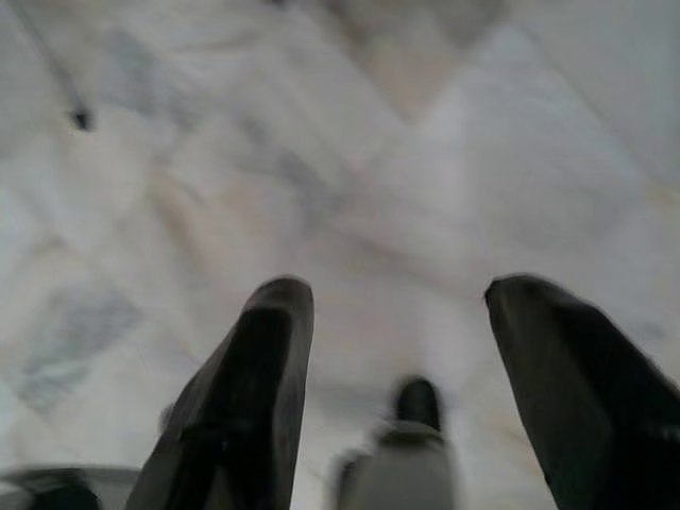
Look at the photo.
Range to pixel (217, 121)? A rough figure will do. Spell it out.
Seventy-five centimetres.
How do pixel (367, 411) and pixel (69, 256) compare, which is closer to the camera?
Pixel (367, 411).
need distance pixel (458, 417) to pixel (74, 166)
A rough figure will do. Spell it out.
Seventy-eight centimetres.
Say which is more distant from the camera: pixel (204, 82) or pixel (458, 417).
Pixel (204, 82).
